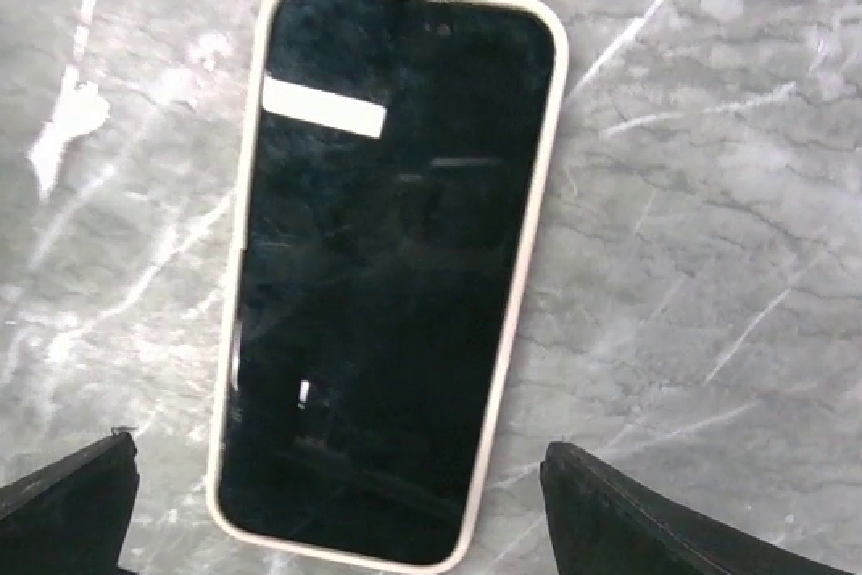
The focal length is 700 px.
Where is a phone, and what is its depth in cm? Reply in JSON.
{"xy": [408, 76], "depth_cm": 17.6}
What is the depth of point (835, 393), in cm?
18.5
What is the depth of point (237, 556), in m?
0.215
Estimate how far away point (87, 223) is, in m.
0.196
